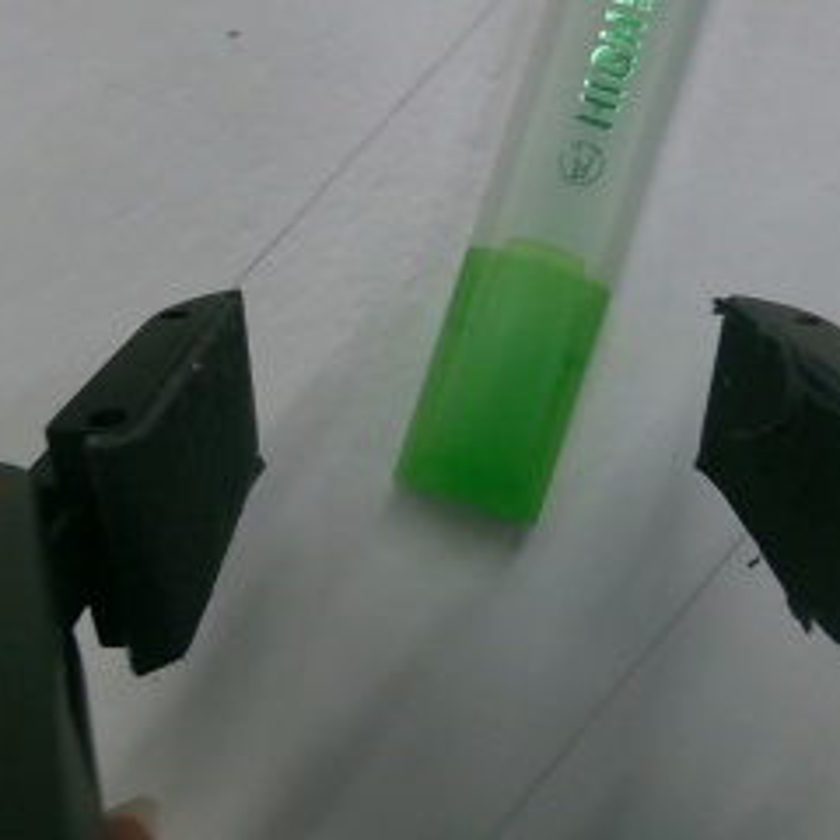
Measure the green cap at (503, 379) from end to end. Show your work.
True size ≈ 4.1 cm
Edge pixels: (464, 502), (546, 248)
Apparent size = √((546 − 464)² + (502 − 248)²) = 267 px
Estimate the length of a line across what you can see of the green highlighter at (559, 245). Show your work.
True size ≈ 2.3 cm
Edge pixels: (481, 220), (617, 264)
Apparent size = √((617 − 481)² + (264 − 220)²) = 143 px
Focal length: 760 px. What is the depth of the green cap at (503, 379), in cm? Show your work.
Depth = focal length × true size ÷ apparent size = 760 × 4.1 ÷ 267 = 11.7 cm
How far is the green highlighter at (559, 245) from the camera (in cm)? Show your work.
Depth = focal length × true size ÷ apparent size = 760 × 2.3 ÷ 143 = 12.2 cm
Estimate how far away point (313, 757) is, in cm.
12.4
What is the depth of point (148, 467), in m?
0.076
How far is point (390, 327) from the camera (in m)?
0.130
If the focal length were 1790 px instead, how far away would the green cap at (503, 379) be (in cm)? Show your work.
Depth = focal length × true size ÷ apparent size = 1790 × 4.1 ÷ 267 = 27.5 cm
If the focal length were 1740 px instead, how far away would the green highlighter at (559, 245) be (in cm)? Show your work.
Depth = focal length × true size ÷ apparent size = 1740 × 2.3 ÷ 143 = 28.0 cm
